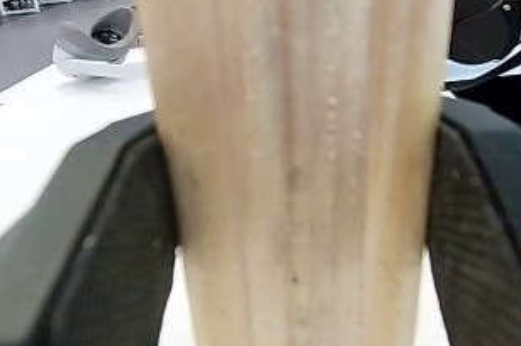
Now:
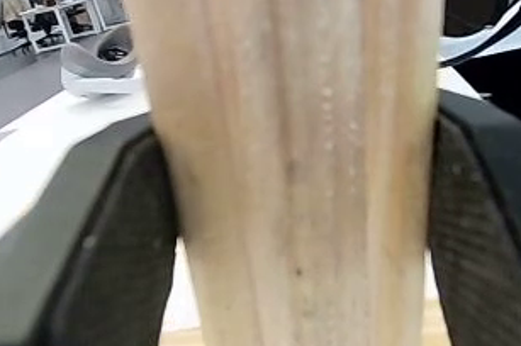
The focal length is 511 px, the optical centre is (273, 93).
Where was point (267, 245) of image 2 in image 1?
moved
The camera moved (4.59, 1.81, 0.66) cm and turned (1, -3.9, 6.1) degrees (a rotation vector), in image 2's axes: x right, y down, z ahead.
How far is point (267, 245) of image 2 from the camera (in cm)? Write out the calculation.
Same point in image 1: it moved, so can't triangulate
Depth: about 8.0 cm
